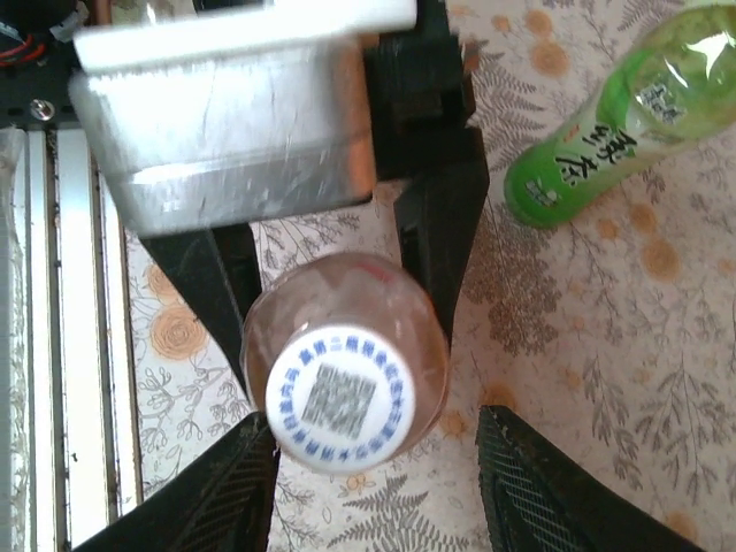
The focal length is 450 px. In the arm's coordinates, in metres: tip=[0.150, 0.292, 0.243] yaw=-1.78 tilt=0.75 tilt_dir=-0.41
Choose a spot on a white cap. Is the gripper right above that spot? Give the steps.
White cap: at (340, 397)
Spot straight below the gripper: (379, 430)
Gap right in the picture ≈ -0.010 m
Gap up in the picture ≈ 0.007 m
Picture right, in the arm's axes = (cos(yaw), sin(yaw)) = (cos(-1.78), sin(-1.78)) = (-0.208, -0.978)
Picture up, in the arm's axes = (-sin(yaw), cos(yaw)) = (0.978, -0.208)
Move = gap right * picture right + gap up * picture up = -0.010 * (-0.208, -0.978) + 0.007 * (0.978, -0.208) = (0.009, 0.008) m
New position = tip + move = (0.150, 0.292) + (0.009, 0.008) = (0.159, 0.300) m
Distance to move = sqrt(0.009^2 + 0.008^2) = 0.012 m
Lined up (within 0.02 m)? 0.012 < 0.02, so yes
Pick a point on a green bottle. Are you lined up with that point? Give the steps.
Green bottle: at (668, 97)
Spot straight below the gripper: (379, 430)
Gap right in the picture ≈ 0.161 m
Gap up in the picture ≈ 0.150 m
Picture right, in the arm's axes = (cos(yaw), sin(yaw)) = (cos(-1.78), sin(-1.78)) = (-0.208, -0.978)
Picture up, in the arm's axes = (-sin(yaw), cos(yaw)) = (0.978, -0.208)
Move = gap right * picture right + gap up * picture up = 0.161 * (-0.208, -0.978) + 0.150 * (0.978, -0.208) = (0.113, -0.189) m
New position = tip + move = (0.150, 0.292) + (0.113, -0.189) = (0.263, 0.103) m
Distance to move = sqrt(0.113^2 + (-0.189)^2) = 0.220 m
Lined up (within 0.02 m)? 0.220 >= 0.02, so no
